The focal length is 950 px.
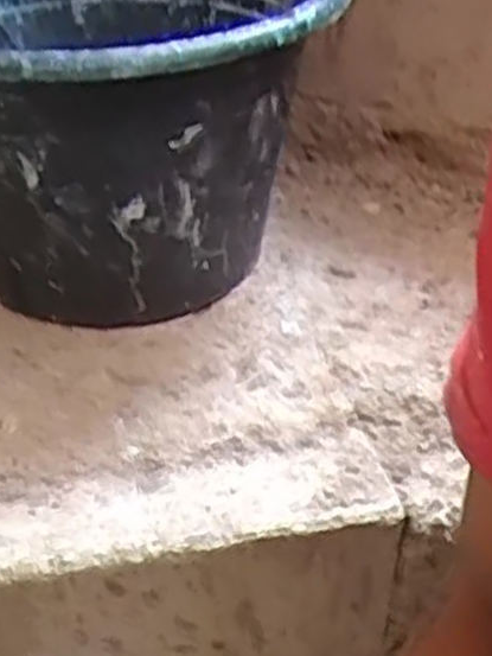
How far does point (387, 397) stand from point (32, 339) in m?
0.225

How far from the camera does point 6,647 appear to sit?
0.466 meters

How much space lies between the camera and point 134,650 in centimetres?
48.4

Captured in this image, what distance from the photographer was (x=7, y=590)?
443 millimetres

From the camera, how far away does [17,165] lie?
1.716 feet

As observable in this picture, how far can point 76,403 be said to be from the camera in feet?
1.796

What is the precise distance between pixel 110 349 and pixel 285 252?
0.161 m

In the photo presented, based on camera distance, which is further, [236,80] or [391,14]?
[391,14]

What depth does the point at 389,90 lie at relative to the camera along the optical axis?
2.355 feet

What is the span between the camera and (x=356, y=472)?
1.619ft

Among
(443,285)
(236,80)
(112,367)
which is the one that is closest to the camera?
(236,80)

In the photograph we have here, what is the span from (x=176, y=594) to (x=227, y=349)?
17.5 cm

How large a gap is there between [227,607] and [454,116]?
41.1 cm

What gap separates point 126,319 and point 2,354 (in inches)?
3.14

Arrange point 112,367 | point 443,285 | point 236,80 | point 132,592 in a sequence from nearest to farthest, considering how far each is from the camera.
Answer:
point 132,592
point 236,80
point 112,367
point 443,285

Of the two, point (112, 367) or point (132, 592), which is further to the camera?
point (112, 367)

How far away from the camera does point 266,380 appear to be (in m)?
0.563

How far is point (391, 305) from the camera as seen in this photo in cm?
61.8

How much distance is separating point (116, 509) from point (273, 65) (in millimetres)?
255

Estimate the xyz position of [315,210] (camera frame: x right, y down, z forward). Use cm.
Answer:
(5.2, -8.6, 71.9)

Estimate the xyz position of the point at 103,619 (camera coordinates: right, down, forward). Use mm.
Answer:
(-72, 147, 463)

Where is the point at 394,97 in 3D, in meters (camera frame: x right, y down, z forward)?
(0.109, -0.168, 0.720)

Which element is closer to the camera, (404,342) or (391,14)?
(404,342)
